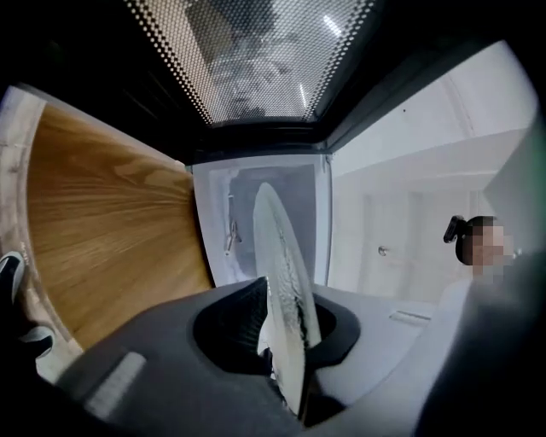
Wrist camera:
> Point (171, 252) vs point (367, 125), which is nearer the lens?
Point (367, 125)
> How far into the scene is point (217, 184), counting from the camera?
18.2 centimeters
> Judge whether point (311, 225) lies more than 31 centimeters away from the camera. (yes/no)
No
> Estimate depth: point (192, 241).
19.3 centimeters
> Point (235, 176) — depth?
18.4 centimeters
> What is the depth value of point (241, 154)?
15.7 centimeters
